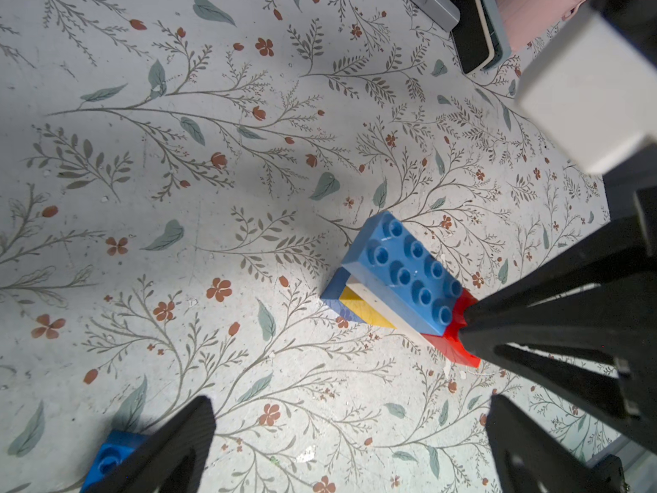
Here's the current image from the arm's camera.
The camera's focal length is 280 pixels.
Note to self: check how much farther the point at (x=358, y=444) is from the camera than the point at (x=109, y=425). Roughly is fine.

about 0.06 metres

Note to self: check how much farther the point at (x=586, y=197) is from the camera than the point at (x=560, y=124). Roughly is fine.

about 0.39 metres

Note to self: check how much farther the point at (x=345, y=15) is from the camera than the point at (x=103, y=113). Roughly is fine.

about 0.09 metres

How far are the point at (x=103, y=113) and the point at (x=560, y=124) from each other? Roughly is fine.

about 0.25 metres

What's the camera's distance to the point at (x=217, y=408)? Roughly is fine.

about 0.20 metres

